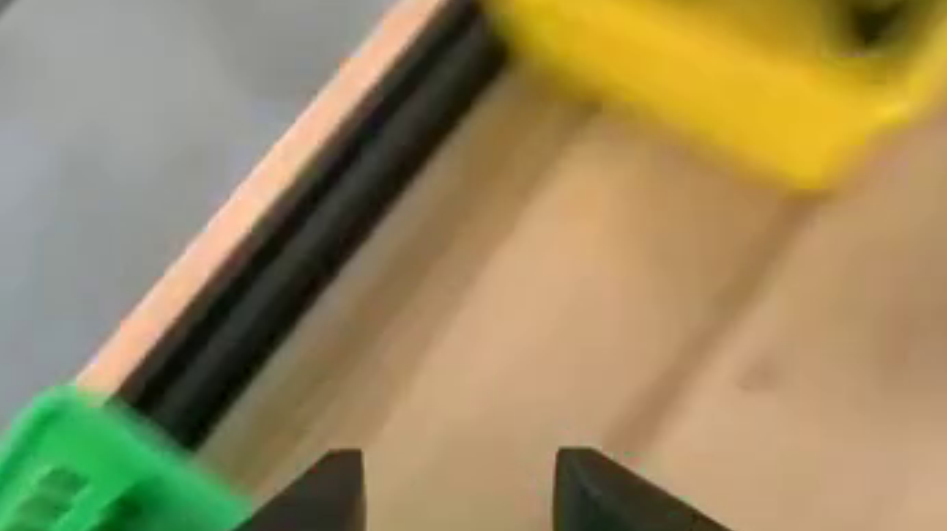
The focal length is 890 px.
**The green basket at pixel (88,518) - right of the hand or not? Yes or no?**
No

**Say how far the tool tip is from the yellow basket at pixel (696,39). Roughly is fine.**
approx 13 centimeters

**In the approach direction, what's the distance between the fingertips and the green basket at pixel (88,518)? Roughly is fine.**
9 centimeters from the fingertips.

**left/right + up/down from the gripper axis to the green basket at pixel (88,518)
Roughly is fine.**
Move the gripper 8 centimeters to the left and 6 centimeters down.

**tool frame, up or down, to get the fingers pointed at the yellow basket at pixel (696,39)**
It's up in the gripper's frame.

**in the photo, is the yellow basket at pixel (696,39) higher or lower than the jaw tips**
In the photo, the yellow basket at pixel (696,39) appears higher than the jaw tips.

